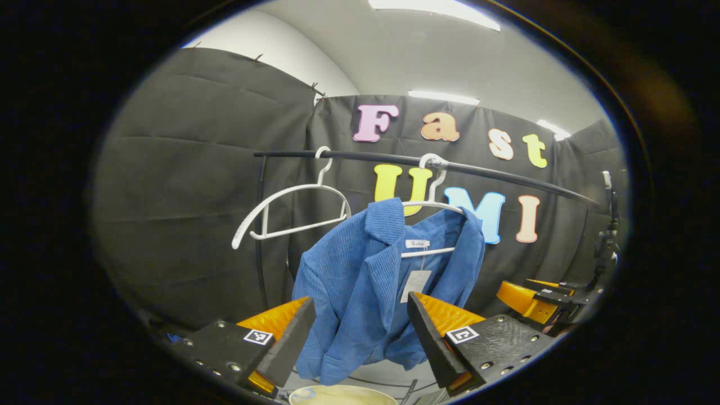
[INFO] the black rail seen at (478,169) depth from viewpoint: 0.270 m
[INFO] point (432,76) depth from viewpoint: 1.805 m
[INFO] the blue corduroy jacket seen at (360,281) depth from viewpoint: 0.238 m
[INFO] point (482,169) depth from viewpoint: 0.268 m
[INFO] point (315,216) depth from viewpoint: 1.077 m
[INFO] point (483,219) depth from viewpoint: 0.829 m
